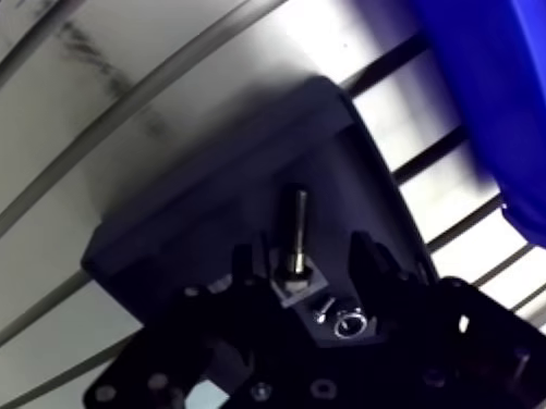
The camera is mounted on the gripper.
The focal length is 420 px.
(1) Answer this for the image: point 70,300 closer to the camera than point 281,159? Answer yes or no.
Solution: No.
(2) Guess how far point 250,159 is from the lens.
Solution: 14.8 cm.
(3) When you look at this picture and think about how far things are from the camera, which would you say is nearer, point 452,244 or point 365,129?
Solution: Point 365,129.
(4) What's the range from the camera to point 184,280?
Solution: 19.7 cm.
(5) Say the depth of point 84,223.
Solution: 18.4 cm.
